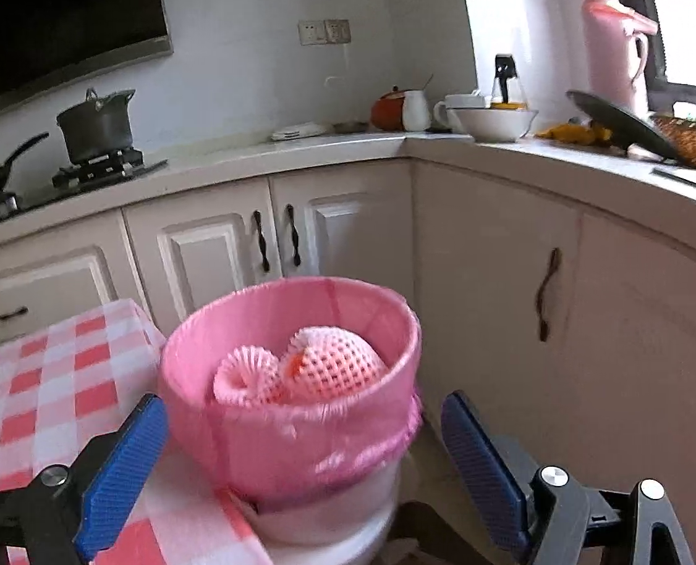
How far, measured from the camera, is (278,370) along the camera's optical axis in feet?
1.171

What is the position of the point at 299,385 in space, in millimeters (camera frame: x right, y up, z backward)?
(-41, -88, -315)

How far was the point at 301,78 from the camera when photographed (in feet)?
3.764

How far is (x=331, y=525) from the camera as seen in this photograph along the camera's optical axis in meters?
0.307

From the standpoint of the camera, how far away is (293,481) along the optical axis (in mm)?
247

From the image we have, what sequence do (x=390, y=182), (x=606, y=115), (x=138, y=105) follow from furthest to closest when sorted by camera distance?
(x=138, y=105) > (x=390, y=182) > (x=606, y=115)

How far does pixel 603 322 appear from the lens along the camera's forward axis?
35.9 cm

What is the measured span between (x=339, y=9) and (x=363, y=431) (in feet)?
4.387

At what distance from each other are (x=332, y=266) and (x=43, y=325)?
68.4cm

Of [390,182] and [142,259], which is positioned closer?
[142,259]

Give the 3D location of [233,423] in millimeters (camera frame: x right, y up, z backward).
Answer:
(-73, -92, -229)

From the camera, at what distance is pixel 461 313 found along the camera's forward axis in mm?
696

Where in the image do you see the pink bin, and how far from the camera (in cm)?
[389, 304], 38.2 cm

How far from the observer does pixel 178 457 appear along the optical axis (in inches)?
11.25

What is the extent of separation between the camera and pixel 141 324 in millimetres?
523

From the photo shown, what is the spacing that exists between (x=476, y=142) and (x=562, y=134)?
229mm

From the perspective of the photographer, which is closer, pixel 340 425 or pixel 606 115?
pixel 340 425

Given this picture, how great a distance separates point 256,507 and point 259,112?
1.184 meters
